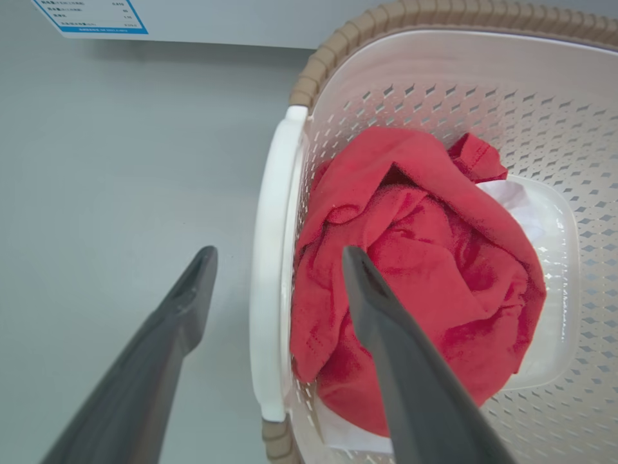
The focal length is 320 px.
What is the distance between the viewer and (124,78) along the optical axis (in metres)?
0.266

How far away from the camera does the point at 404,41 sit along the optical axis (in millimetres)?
156

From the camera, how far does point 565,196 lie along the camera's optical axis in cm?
26.3

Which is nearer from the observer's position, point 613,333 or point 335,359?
point 335,359

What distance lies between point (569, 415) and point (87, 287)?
372mm

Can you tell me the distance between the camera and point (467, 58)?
17.1cm

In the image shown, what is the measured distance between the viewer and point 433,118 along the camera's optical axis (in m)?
0.212

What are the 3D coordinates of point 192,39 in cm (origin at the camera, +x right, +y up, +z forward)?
(-9.5, 15.8, 25.3)

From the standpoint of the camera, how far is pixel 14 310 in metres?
0.226

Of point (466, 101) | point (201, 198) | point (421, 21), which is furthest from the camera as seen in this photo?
point (201, 198)

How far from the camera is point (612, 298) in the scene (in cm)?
23.6

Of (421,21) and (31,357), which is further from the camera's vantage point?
(31,357)

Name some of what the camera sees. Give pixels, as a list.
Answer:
- white handle (271, 289)

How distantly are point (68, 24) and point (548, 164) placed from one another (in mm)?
386

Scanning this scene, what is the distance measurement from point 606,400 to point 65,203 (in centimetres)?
43.1

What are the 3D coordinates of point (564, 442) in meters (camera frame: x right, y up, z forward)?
(0.163, -0.133, 0.198)

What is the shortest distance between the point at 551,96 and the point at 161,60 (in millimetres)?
295

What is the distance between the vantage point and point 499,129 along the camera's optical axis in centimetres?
22.5
